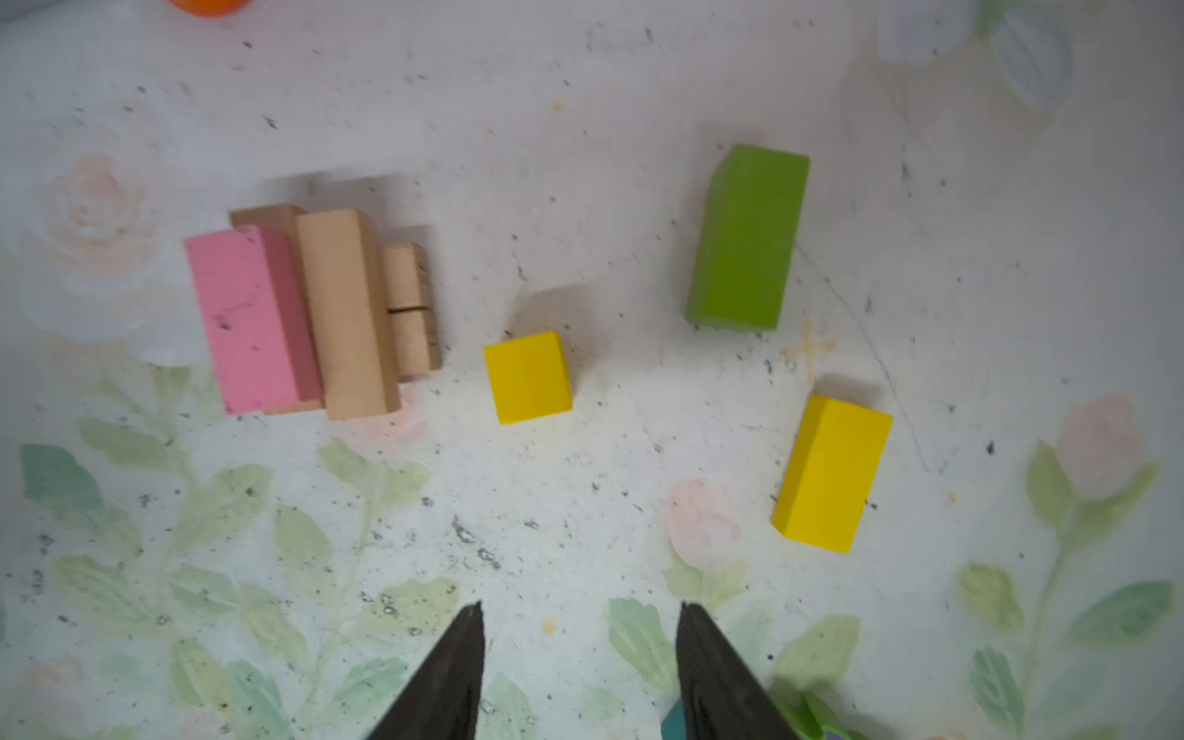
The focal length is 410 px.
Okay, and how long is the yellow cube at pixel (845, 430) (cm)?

5.9 cm

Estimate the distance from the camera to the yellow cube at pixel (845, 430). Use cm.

17.5 cm

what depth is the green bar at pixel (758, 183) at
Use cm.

15.3 cm

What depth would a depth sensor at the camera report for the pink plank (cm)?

14.7 cm

